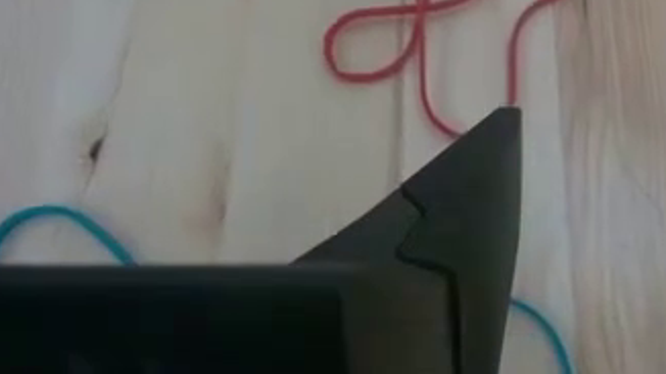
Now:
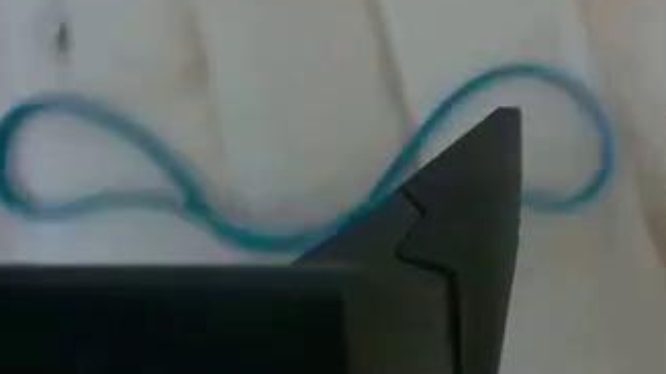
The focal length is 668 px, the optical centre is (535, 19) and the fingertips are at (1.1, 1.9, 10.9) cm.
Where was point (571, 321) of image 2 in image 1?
out of view
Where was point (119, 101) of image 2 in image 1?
[130, 224]
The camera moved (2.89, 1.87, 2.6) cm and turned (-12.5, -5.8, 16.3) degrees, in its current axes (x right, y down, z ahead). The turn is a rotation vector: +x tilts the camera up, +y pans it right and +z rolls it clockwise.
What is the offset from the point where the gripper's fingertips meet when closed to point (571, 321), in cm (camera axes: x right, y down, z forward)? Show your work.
In image 1: out of view, so can't triangulate
Depth: about 14.3 cm
Right of the camera = (x - centre x) * depth / focal length = (571 - 535) * 14.3 / 668 = 0.8 cm
Down from the camera = (y - centre y) * depth / focal length = (321 - 19) * 14.3 / 668 = 6.5 cm
From the fingertips = (right, down, depth) - fingertips = (0.8, 6.5, 14.3) - (1.1, 1.9, 10.9) = (-0.3, 4.6, 3.4) cm
Between the fingers? no
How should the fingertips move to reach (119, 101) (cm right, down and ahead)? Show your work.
In image 1: (130, 224)
Lens distortion: small
Corrected for the turn = (130, 224) rotated by (12.5, 5.8, -16.3) degrees = (281, 152)
Shift in x = 281 - 119 = 162 px
Pixels from centre = 281 - 535 = -254 px
Depth = (focal length * move right - pixels from centre * move ahead) / shift = (668 * 2.89 - (-254) * 2.6) / 162 = (1930.52 - (-660.4)) / 162 = 2590.92 / 162 = 16.0 cm
Right of the camera = (x - centre x) * depth / focal length = (119 - 535) * 16.0 / 668 = -10.0 cm
Down from the camera = (y - centre y) * depth / focal length = (101 - 19) * 16.0 / 668 = 2.0 cm
From the fingertips = (right, down, depth) - fingertips = (-10.0, 2.0, 16.0) - (1.1, 1.9, 10.9) = (-11.1, 0.1, 5.1) cm
Between the fingers? no
